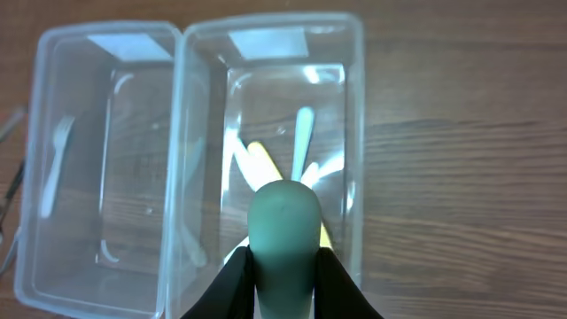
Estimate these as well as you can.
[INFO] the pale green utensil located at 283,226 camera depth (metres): 0.083
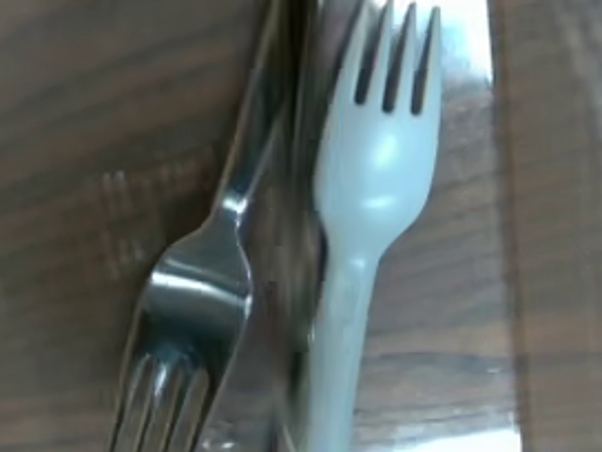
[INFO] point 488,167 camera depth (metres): 0.171
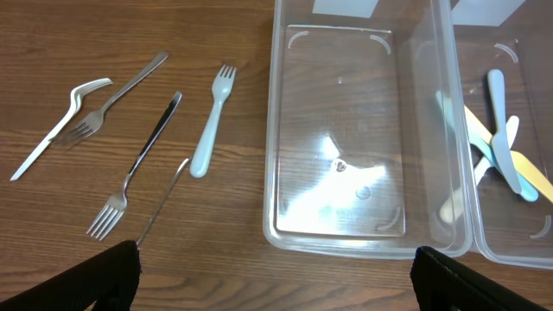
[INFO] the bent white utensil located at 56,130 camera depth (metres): 0.351
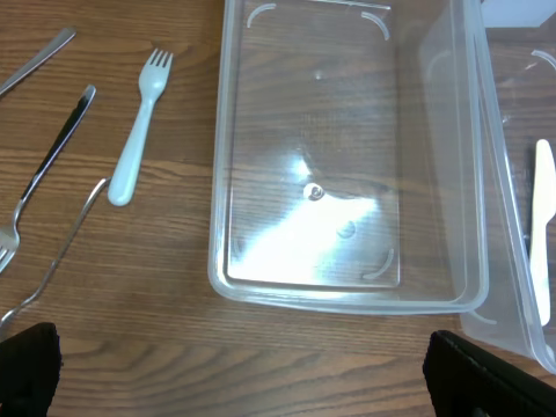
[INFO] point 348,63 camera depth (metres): 0.389
